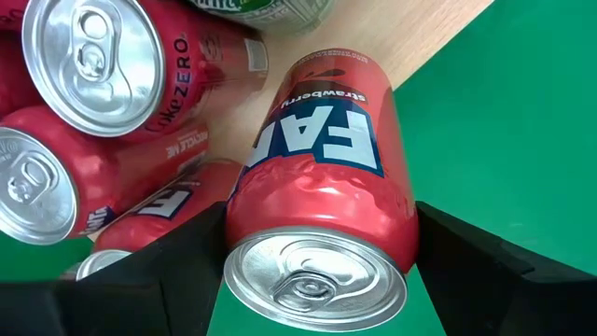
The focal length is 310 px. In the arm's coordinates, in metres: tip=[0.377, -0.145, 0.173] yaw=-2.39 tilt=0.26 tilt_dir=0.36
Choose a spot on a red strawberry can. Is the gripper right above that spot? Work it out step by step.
Red strawberry can: at (321, 187)
Where the gripper would land: (325, 217)
Error right in the image ≈ 0.001 m
Error up in the image ≈ 0.018 m
Image right, in the arm's axes = (cos(yaw), sin(yaw)) = (cos(-2.39), sin(-2.39)) = (-0.731, -0.683)
Image up, in the arm's axes = (-sin(yaw), cos(yaw)) = (0.683, -0.731)
Move = error right * image right + error up * image up = 0.001 * (-0.731, -0.683) + 0.018 * (0.683, -0.731) = (0.012, -0.014) m
New position = tip + move = (0.377, -0.145) + (0.012, -0.014) = (0.389, -0.159) m
Distance to move = sqrt(0.012^2 + (-0.014)^2) = 0.018 m
Lined up (within 0.02 m)? 0.018 < 0.02, so yes
